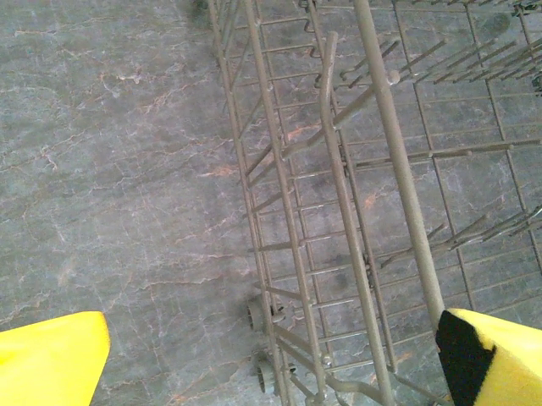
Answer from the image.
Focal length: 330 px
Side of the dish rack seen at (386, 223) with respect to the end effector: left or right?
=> right
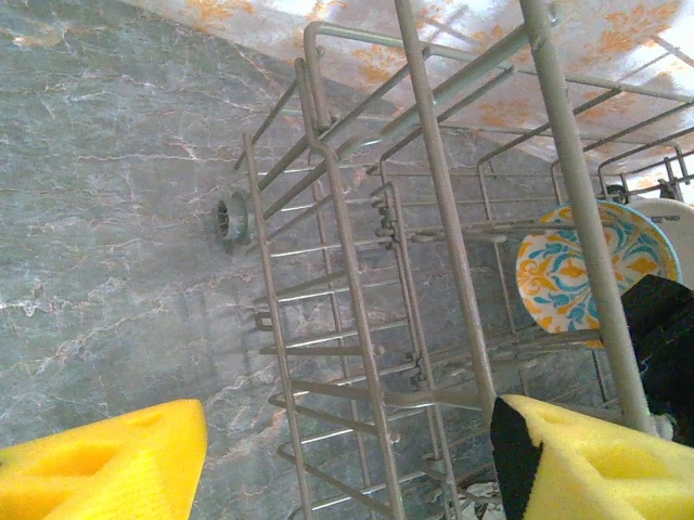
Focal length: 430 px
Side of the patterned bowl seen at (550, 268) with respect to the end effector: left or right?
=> right
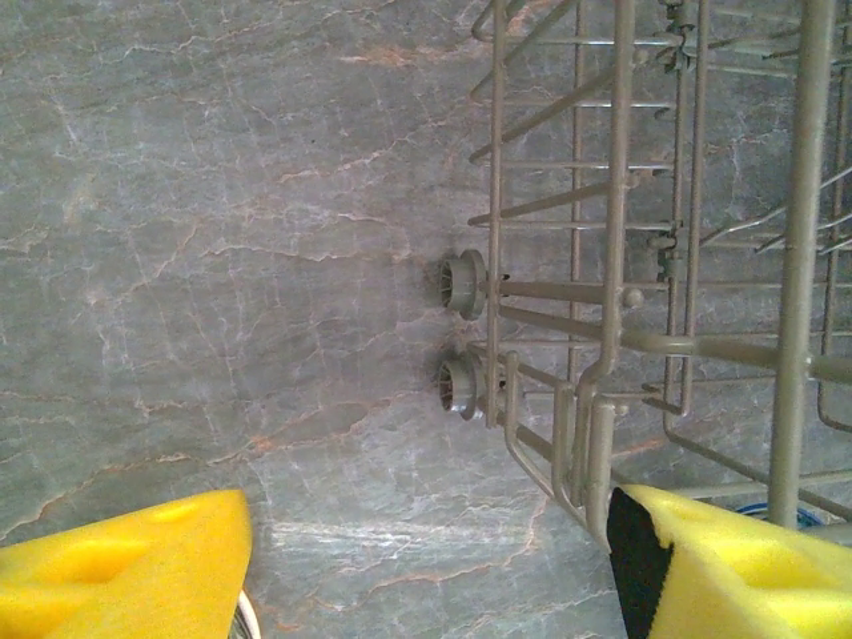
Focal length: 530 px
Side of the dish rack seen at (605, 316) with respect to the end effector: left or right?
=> right
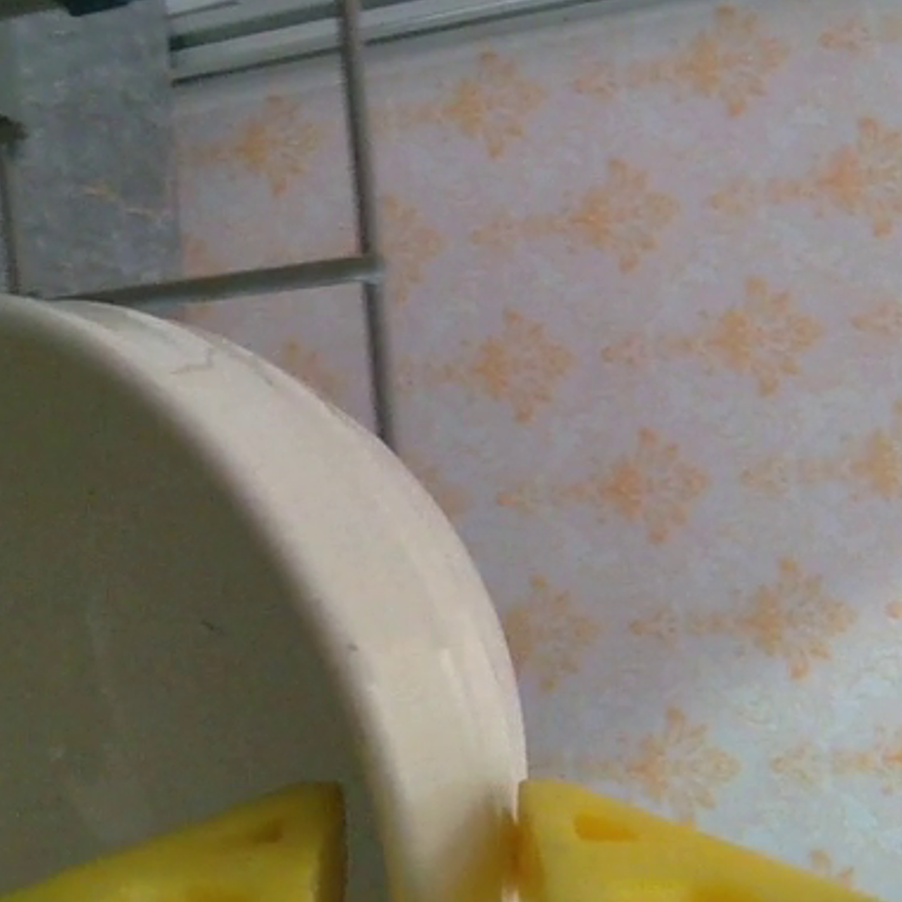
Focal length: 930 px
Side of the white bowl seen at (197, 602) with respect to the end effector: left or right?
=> left
